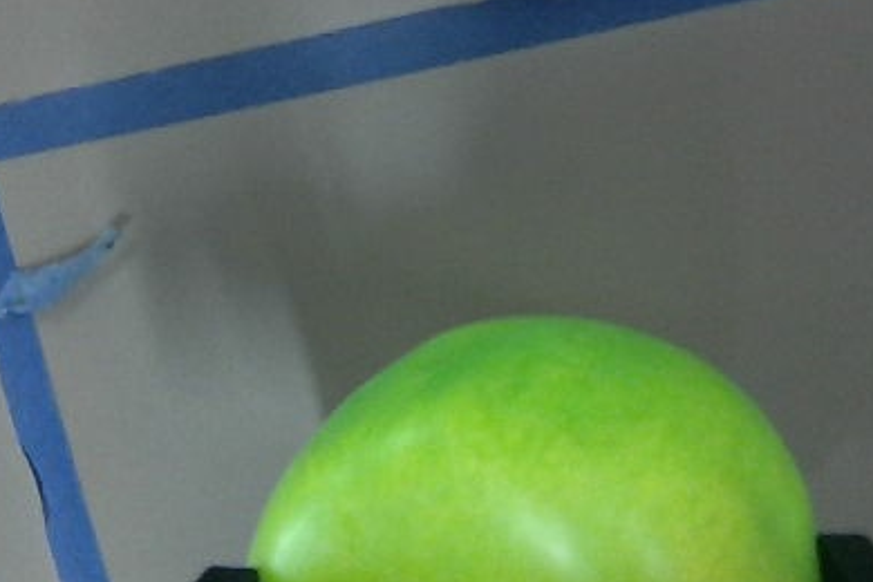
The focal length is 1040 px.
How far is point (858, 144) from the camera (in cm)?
16.8
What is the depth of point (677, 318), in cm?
17.7
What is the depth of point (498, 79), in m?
0.172
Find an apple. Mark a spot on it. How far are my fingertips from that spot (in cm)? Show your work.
Where the fingertips would meet: pixel (523, 571), depth ≈ 16.0 cm
Apple: pixel (542, 529), depth ≈ 13.3 cm
Ahead = object depth - fingertip depth = 13.3 - 16.0 = -2.7 cm
Right of the fingertips ≈ 0.0 cm
Down from the fingertips ≈ -1.5 cm
Straight-line distance = √(ahead² + right² + down²) = √((-2.7)² + 0.0² + (-1.5)²) = 3.1 cm
